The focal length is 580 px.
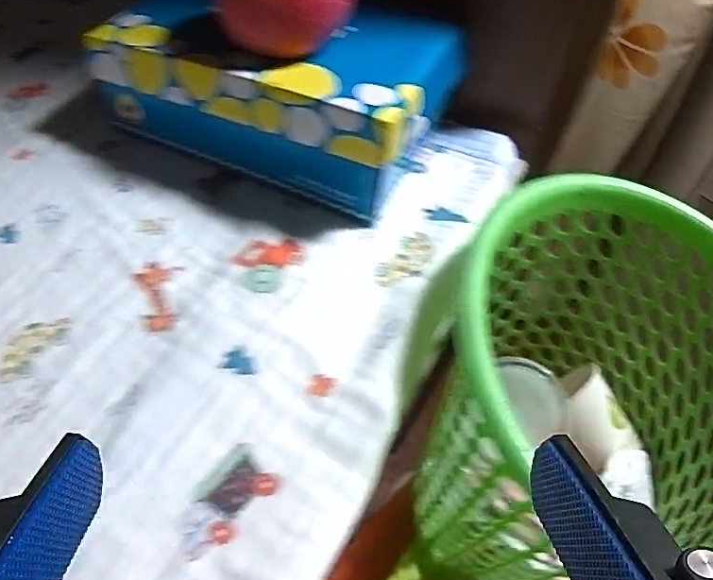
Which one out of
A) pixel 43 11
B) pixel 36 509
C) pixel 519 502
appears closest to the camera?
pixel 36 509

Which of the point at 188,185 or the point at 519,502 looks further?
the point at 188,185

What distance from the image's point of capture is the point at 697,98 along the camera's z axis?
68.4 cm

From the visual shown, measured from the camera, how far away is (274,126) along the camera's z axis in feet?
1.054

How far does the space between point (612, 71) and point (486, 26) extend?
34.6cm

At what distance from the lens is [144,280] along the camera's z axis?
0.316 m

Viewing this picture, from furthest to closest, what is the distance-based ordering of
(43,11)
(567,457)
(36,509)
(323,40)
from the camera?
(43,11) → (323,40) → (567,457) → (36,509)

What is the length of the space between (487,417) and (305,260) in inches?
5.92

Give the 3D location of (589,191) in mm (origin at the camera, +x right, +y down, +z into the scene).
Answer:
(151, -63, 351)

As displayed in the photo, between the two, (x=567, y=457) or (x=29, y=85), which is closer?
(x=567, y=457)

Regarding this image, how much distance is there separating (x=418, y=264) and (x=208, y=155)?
6.27 inches

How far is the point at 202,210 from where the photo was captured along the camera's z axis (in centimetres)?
35.7

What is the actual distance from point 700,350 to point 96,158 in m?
0.464

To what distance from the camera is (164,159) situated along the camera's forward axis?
384 mm

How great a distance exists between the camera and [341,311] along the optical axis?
316 millimetres

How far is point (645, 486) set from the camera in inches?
16.19

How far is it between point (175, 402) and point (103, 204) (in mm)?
155

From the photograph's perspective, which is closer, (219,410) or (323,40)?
(219,410)

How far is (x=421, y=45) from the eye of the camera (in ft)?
1.151

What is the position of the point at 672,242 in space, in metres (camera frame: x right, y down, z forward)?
(0.223, -0.033, 0.367)

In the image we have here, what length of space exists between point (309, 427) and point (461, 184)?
208mm

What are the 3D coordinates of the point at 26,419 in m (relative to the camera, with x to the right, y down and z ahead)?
(-0.163, 0.066, 0.251)

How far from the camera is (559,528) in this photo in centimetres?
9.9
